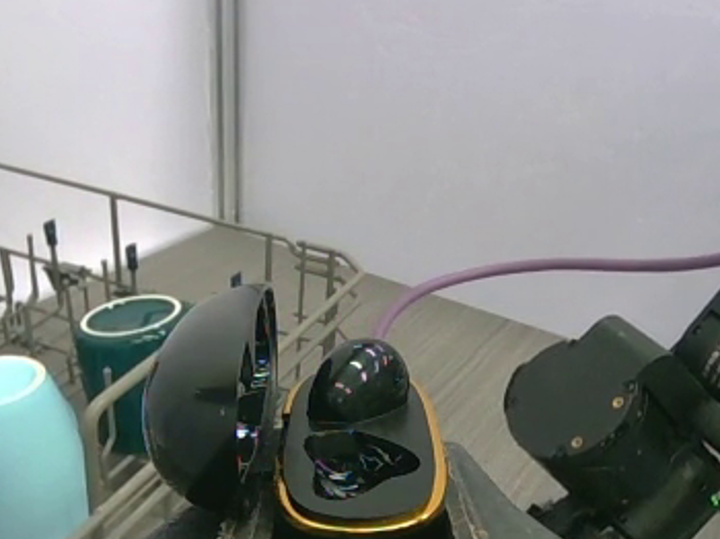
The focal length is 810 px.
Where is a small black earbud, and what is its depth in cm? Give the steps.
Pixel: (363, 381)
Edge pixels: (313, 382), (408, 382)
Apparent span = 408 - 313 = 95 px
True span ≈ 1.5 cm
Depth = focal length · true span / apparent span = 810 · 1.5 / 95 = 12.8 cm
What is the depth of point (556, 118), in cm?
79.0
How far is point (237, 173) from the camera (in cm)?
103.9
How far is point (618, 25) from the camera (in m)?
0.73
